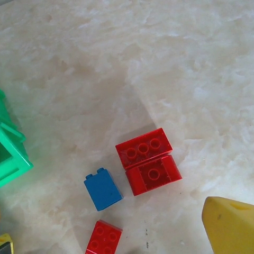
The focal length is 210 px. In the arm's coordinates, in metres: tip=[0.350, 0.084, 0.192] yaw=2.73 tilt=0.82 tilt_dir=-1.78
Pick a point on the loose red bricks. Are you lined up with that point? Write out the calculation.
Loose red bricks: at (144, 151)
Spot straight below the gripper: (129, 205)
Error right in the picture ≈ 0.024 m
Error up in the picture ≈ 0.065 m
Picture right, in the arm's axes = (cos(yaw), sin(yaw)) = (cos(2.73), sin(2.73)) = (-0.916, 0.400)
Picture up, in the arm's axes = (-sin(yaw), cos(yaw)) = (-0.400, -0.916)
Move = error right × picture right + error up × picture up = 0.024 × (-0.916, 0.400) + 0.065 × (-0.400, -0.916) = (-0.048, -0.050) m
New position = tip + move = (0.350, 0.084) + (-0.048, -0.050) = (0.302, 0.034) m
Distance to move = √((-0.048)² + (-0.050)²) = 0.069 m
Lined up (within 0.02 m)? 0.069 ≥ 0.02, so no
